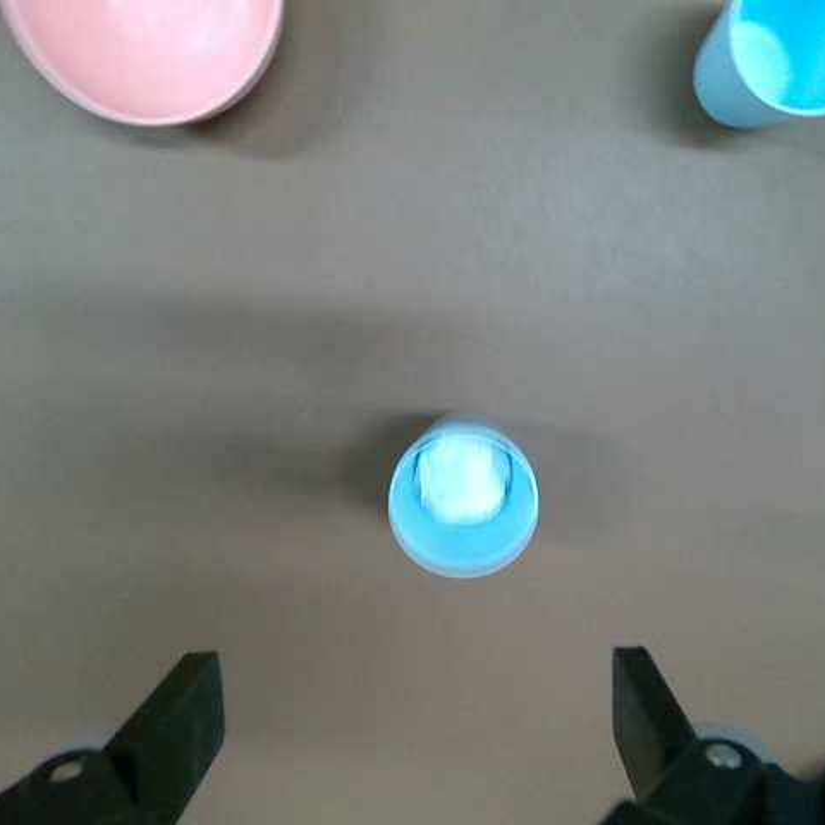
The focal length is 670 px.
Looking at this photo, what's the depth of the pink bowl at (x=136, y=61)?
35.1 cm

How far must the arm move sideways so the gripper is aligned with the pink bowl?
16.1 cm left

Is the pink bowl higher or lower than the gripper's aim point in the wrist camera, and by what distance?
22.5 cm up

